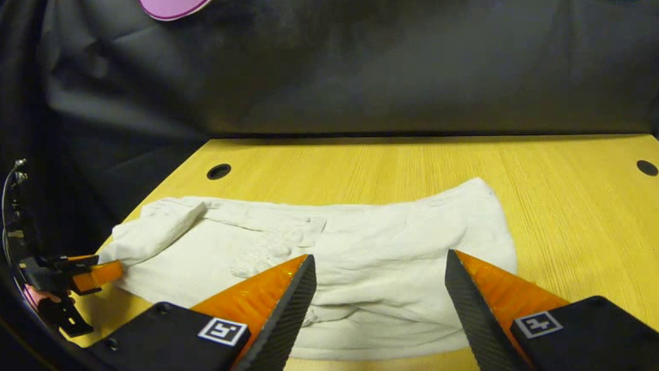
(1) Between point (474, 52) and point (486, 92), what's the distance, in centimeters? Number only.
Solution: 8.3
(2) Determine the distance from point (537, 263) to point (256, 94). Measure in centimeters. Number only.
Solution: 56.0
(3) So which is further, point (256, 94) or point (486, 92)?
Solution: point (256, 94)
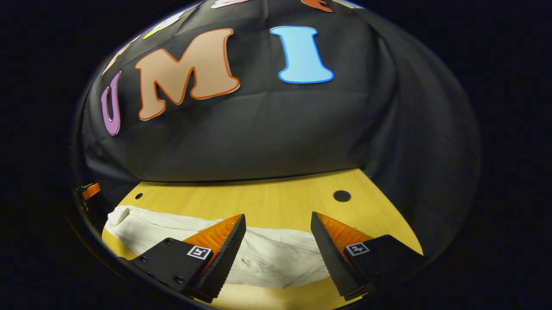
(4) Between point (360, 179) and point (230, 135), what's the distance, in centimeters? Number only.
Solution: 45.9
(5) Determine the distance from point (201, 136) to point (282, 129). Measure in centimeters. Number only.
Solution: 25.1
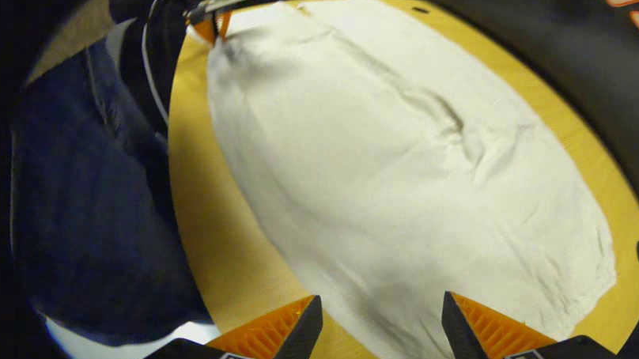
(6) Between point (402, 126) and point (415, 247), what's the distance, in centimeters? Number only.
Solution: 15.4
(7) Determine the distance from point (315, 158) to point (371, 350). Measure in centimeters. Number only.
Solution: 20.9
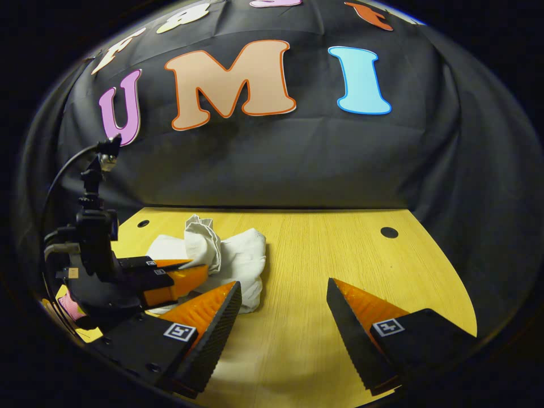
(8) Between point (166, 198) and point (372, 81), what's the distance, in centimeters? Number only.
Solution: 84.2
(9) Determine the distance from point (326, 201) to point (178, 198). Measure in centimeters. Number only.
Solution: 52.9
